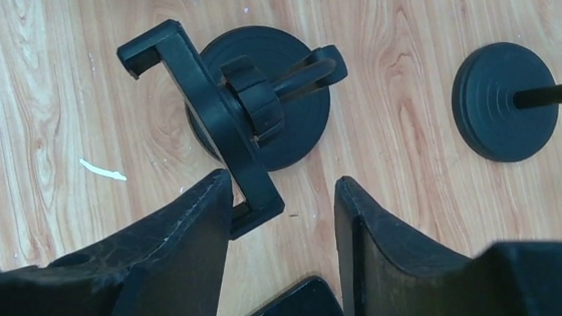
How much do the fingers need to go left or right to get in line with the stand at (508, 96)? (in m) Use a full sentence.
The arm's lateral step to align the jaws with the stand at (508, 96) is 0.195 meters right.
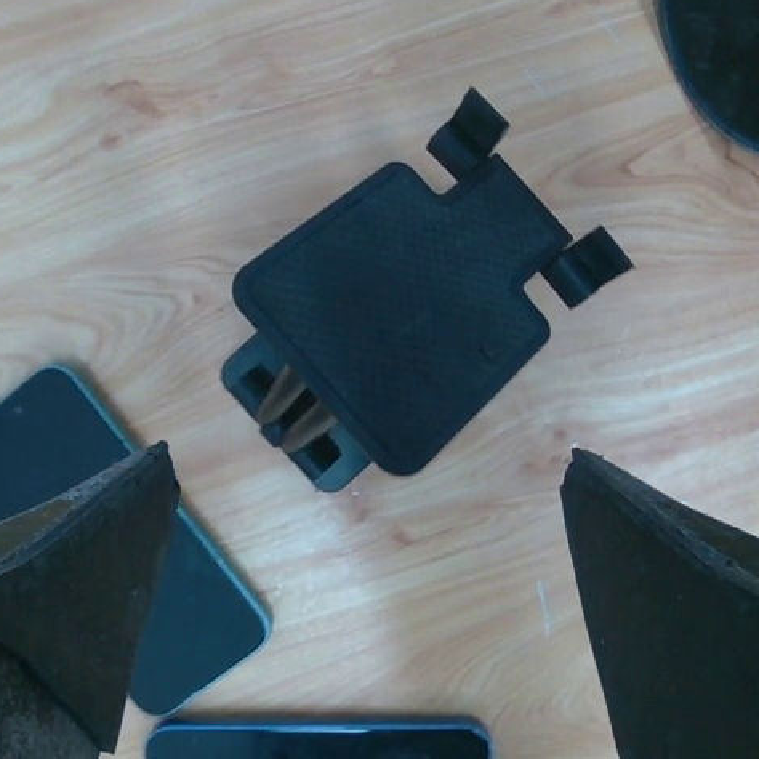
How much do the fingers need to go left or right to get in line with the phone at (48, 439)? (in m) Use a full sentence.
The arm's lateral step to align the jaws with the phone at (48, 439) is 0.133 meters left.
